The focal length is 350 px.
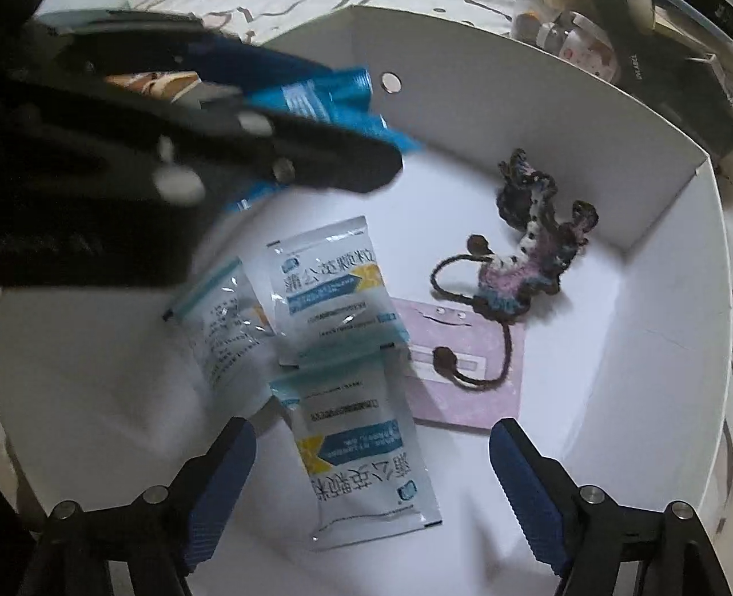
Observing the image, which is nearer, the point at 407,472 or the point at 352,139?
the point at 352,139

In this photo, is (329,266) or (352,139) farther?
(329,266)

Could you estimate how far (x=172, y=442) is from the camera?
0.173 m

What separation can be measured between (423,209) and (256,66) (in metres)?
0.159

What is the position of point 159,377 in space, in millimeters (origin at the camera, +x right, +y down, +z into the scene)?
(-130, 47, 190)

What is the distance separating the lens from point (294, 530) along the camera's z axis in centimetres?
15.2

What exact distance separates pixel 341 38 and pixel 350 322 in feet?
0.672

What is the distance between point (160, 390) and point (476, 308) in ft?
0.655

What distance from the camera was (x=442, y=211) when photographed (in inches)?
9.37

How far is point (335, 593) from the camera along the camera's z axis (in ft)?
0.444

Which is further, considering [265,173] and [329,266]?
[329,266]

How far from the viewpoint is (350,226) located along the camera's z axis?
22.9cm

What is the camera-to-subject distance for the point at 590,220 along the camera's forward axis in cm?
20.6

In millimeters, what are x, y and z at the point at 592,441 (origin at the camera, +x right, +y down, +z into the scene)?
(117, 72, 144)

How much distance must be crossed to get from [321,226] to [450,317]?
105 millimetres

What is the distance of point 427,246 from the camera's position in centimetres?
22.5

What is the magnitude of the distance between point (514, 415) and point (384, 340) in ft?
0.267

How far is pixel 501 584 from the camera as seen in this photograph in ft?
0.405

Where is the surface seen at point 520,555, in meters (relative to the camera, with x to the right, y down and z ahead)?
(0.078, 0.129, 0.131)

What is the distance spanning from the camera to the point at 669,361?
0.364ft

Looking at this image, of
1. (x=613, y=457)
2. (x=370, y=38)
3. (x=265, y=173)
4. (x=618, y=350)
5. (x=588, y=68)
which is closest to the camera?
(x=265, y=173)

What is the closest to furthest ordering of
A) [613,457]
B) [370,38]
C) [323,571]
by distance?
[613,457]
[323,571]
[370,38]

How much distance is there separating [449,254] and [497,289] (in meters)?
0.041
